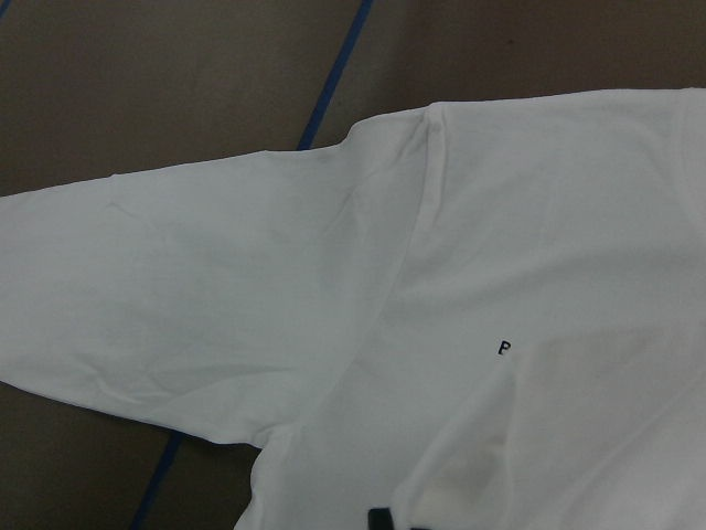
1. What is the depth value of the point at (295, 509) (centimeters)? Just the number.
30.9
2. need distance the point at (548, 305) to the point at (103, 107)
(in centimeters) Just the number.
40.4
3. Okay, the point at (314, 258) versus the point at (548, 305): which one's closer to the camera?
point at (548, 305)
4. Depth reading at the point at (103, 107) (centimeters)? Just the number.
45.2
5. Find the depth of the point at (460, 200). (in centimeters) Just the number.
33.9
